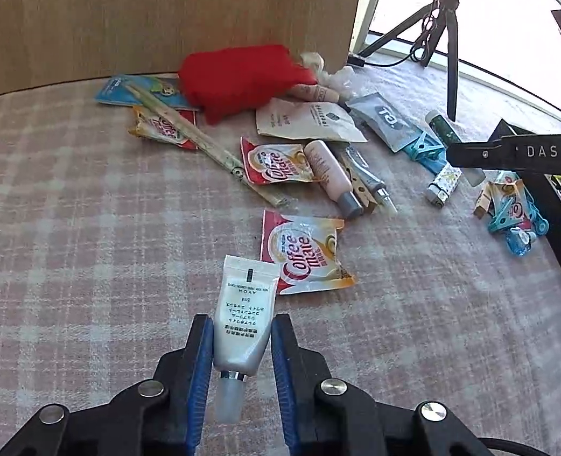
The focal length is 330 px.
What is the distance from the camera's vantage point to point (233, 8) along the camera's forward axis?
29.8 centimetres

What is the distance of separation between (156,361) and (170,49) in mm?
312

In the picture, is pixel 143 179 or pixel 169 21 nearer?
pixel 143 179

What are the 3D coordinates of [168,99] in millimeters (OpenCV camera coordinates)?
(-105, -125, 289)

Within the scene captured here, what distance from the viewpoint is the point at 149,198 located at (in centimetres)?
22.3

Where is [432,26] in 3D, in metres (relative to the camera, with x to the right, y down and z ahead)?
(0.225, -0.284, 0.373)

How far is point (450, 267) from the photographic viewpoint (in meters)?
0.249

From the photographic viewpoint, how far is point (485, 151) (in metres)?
0.190

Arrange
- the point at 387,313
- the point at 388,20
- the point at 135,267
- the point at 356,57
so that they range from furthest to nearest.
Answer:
1. the point at 388,20
2. the point at 356,57
3. the point at 387,313
4. the point at 135,267

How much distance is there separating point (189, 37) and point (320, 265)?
0.278 m

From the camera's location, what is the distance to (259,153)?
26.7cm

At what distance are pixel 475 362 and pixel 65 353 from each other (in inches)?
10.79

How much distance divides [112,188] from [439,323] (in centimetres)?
26.0

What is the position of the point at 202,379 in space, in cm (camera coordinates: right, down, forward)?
(-2.1, 4.2, 8.4)

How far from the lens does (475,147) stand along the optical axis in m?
0.199

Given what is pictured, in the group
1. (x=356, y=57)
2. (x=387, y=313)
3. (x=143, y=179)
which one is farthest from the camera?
(x=356, y=57)

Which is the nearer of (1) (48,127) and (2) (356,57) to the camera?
(1) (48,127)

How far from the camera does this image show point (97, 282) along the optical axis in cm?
17.8

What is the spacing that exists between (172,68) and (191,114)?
0.307 ft

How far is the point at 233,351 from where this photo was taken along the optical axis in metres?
0.116

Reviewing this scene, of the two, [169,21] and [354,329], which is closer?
[354,329]

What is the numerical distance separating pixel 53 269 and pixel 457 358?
0.929 feet

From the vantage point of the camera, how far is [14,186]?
0.661 feet
